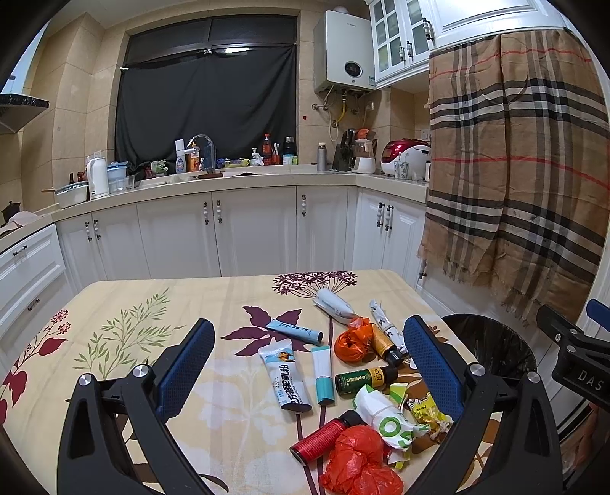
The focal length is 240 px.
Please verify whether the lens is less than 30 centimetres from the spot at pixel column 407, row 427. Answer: Yes
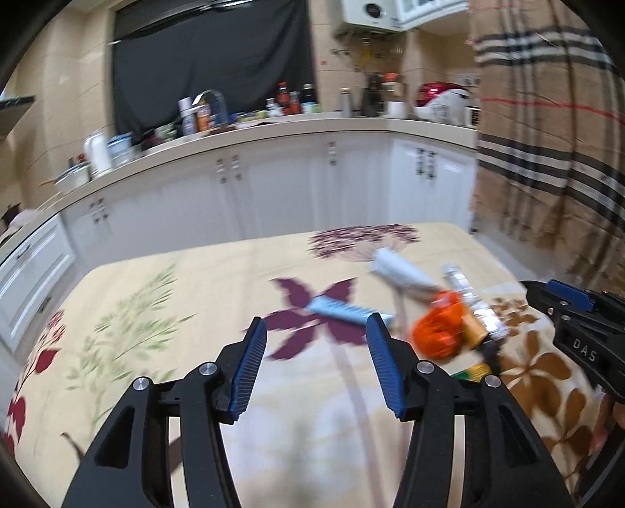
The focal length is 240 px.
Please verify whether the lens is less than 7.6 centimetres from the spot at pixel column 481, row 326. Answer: No
